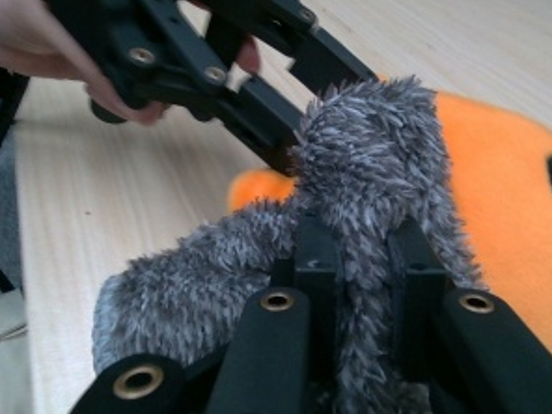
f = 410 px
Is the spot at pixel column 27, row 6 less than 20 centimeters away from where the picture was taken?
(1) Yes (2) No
(1) Yes

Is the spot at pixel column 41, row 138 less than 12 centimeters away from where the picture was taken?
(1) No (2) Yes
(1) No

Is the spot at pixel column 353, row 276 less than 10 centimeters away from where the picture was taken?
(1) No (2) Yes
(2) Yes

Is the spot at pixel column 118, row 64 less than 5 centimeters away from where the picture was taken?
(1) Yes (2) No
(2) No

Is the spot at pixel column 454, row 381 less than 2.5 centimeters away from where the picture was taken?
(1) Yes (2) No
(2) No

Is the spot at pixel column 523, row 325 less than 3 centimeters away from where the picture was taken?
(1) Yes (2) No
(2) No

